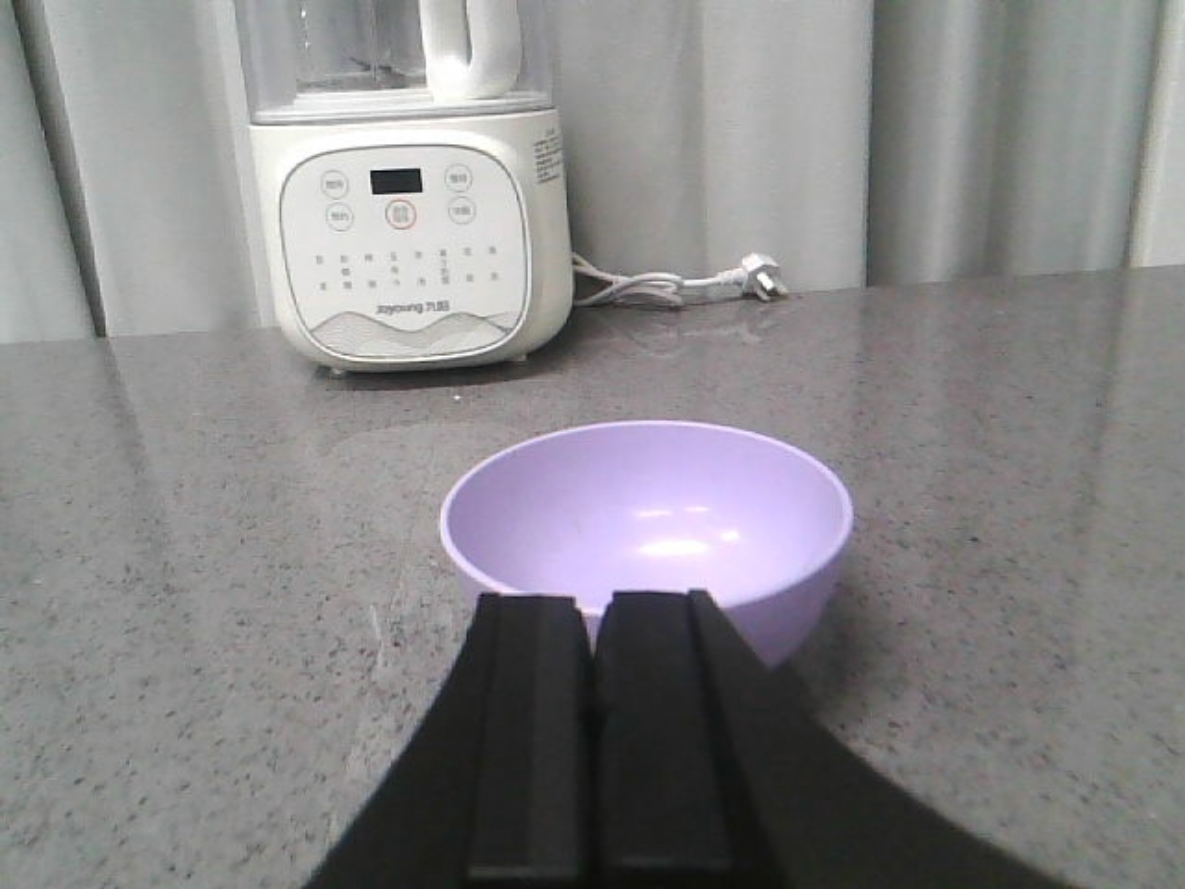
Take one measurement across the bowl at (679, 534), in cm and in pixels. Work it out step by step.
True size ≈ 12.8 cm
Edge pixels: (447, 497), (838, 560)
Apparent size = √((838 - 447)² + (560 - 497)²) = 396 px
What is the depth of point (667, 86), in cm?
72.4
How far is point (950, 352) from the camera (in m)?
0.606
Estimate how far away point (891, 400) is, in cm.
53.2
